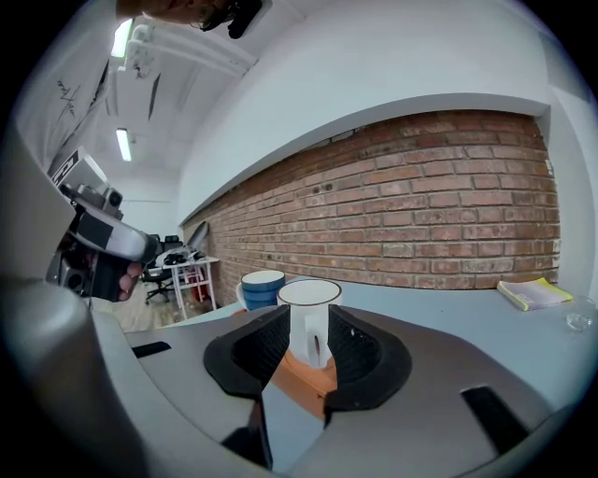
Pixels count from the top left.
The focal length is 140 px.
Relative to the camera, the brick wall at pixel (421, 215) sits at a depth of 412 mm.
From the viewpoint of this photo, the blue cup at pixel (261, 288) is 200 mm away.
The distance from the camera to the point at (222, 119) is 1125 mm.
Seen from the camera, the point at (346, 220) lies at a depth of 588 mm.
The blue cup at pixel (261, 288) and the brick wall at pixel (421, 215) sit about 545 mm from each other.
